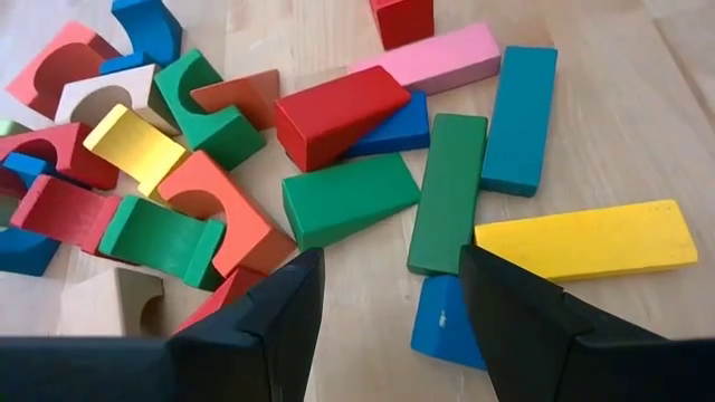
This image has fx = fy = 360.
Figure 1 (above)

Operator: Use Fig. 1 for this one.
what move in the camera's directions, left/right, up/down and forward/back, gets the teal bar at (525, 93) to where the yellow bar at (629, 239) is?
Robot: right: 25 millimetres, down: 65 millimetres, back: 32 millimetres
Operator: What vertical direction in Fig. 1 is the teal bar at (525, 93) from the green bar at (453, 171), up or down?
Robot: up
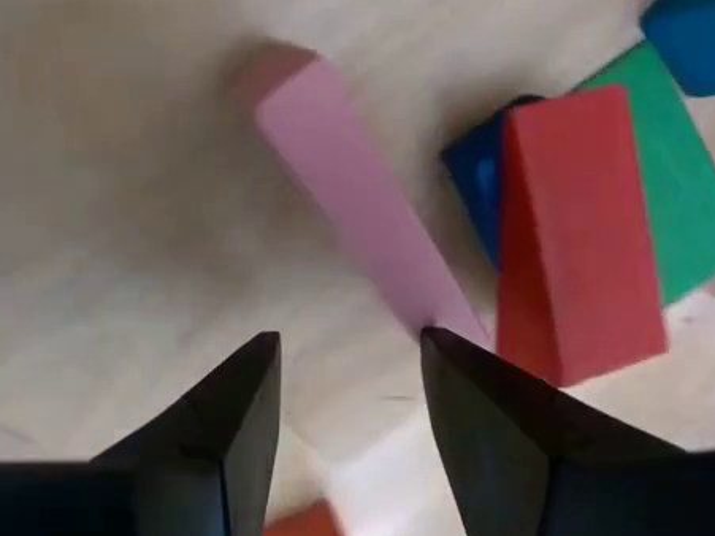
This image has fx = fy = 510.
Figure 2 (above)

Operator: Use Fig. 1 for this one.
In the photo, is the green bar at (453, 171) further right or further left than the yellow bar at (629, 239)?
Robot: left
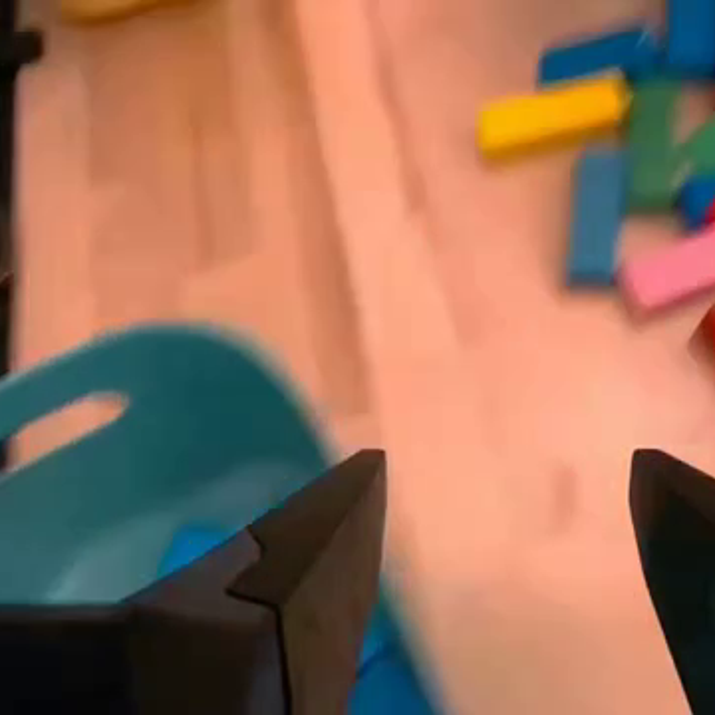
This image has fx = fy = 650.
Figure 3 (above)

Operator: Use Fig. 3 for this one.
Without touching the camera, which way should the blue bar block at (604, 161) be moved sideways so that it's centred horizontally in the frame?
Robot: left
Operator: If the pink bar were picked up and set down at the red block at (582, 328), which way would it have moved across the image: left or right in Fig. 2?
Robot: right
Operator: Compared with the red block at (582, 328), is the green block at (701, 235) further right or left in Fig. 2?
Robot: right
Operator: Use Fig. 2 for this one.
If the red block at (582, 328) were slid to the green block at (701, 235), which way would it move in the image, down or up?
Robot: up
